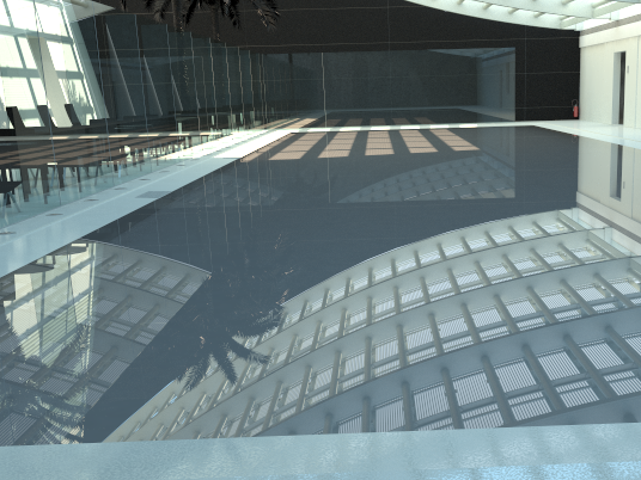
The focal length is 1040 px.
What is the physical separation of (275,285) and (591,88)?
33.1 m

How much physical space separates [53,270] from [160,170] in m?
11.4

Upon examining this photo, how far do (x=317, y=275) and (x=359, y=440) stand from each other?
409cm

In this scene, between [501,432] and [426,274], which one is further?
[426,274]

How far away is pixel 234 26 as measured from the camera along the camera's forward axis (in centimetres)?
4007

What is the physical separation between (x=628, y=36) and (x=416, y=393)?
30133 millimetres

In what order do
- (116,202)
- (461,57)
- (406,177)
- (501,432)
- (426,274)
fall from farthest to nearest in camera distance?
(461,57) > (406,177) > (116,202) > (426,274) > (501,432)

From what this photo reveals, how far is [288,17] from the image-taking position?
41198 mm

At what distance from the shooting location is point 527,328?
19.8ft

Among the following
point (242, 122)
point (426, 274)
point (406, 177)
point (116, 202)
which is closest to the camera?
point (426, 274)

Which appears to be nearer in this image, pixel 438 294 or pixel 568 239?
pixel 438 294

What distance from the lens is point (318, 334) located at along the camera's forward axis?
614 centimetres

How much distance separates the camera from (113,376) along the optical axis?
5.40 metres

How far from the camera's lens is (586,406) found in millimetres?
4462

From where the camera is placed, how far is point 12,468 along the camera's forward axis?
158 inches

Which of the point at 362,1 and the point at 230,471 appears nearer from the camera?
the point at 230,471

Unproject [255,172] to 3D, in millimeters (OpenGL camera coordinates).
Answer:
(-1147, 1166, -19478)

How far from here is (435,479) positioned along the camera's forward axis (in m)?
3.56

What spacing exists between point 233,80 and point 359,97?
9316 mm

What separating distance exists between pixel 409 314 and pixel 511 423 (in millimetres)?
2333

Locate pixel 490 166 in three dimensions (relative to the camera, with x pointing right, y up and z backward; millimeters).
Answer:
(3047, 1298, -18963)

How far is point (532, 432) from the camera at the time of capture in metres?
4.13

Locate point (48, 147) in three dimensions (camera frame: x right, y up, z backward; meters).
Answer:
(-3.33, 1.08, -13.68)
